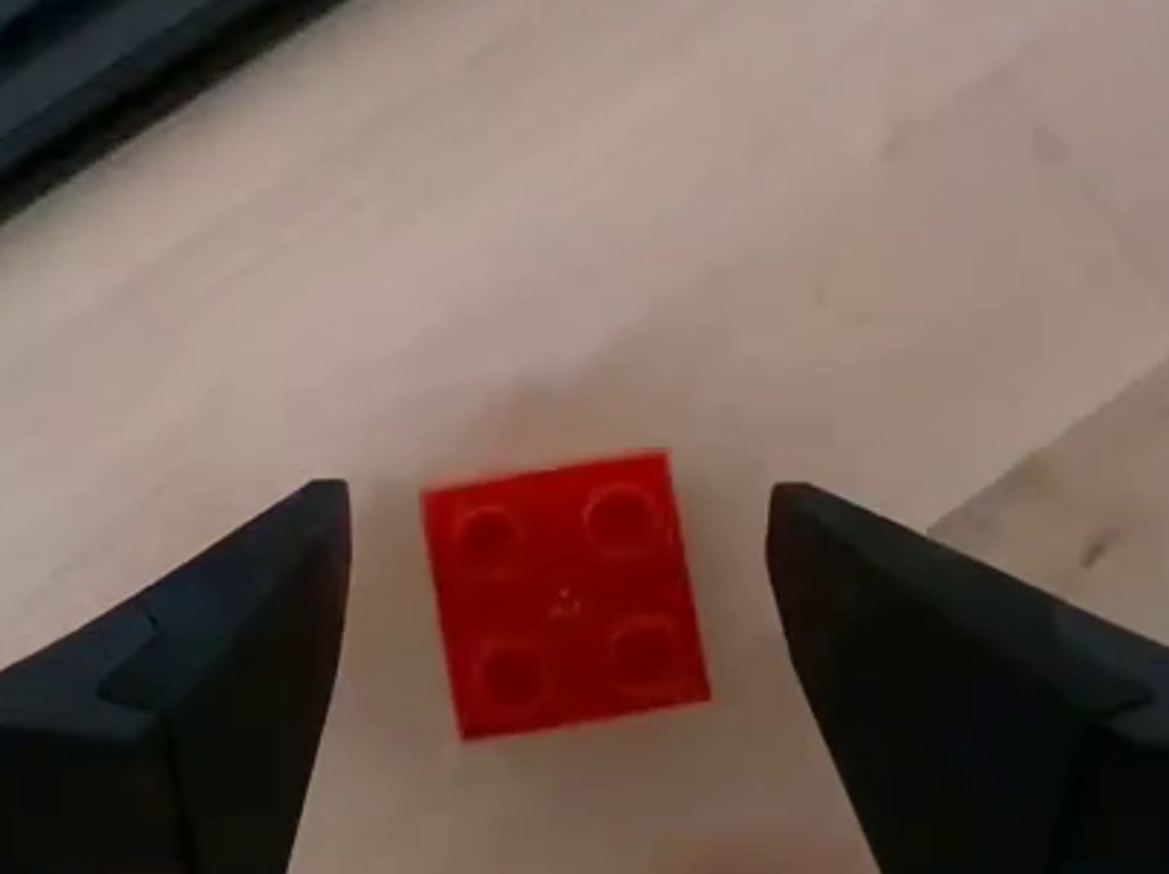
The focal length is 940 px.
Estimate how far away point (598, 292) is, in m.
0.136
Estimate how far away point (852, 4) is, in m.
0.139
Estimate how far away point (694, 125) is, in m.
0.138
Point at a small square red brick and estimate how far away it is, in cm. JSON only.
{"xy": [567, 595], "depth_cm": 11.0}
